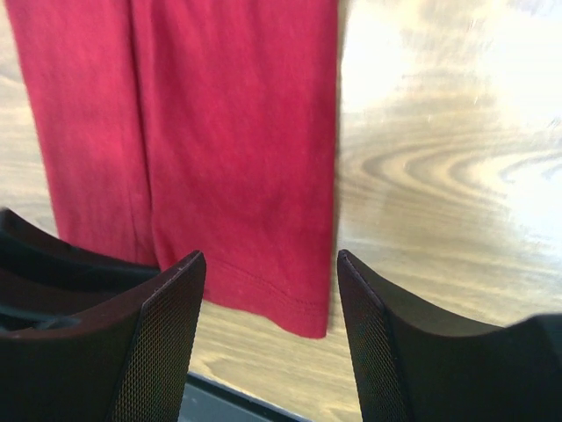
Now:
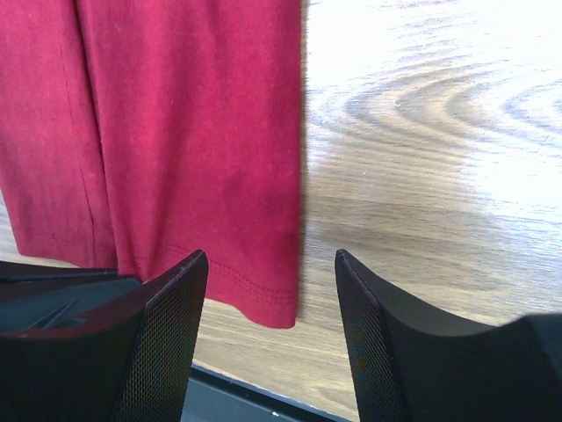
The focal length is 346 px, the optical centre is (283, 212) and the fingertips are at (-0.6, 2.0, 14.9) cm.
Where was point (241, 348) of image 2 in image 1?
[262, 370]
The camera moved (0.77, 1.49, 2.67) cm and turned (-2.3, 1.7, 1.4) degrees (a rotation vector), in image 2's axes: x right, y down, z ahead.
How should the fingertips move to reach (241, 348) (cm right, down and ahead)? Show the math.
In image 1: (262, 370)
Lens distortion: small
With the camera's turn undone = (262, 370) rotated by (2.3, -1.7, -1.4) degrees = (256, 354)
Disparity in x = 256 - 241 = 15 px
Pixels from centre = 256 - 283 = -27 px
Depth = (focal length * move right - pixels from centre * move ahead) / disparity = (346 * 0.77 - (-27) * 2.67) / 15 = (266.42 - (-72.09)) / 15 = 338.51 / 15 = 22.6 cm
Right of the camera = (x - centre x) * depth / focal length = (241 - 283) * 22.6 / 346 = -2.7 cm
Down from the camera = (y - centre y) * depth / focal length = (348 - 212) * 22.6 / 346 = 8.9 cm
From the fingertips = (right, down, depth) - fingertips = (-2.7, 8.9, 22.6) - (-0.6, 2.0, 14.9) = (-2.1, 6.9, 7.7) cm
Between the fingers? no
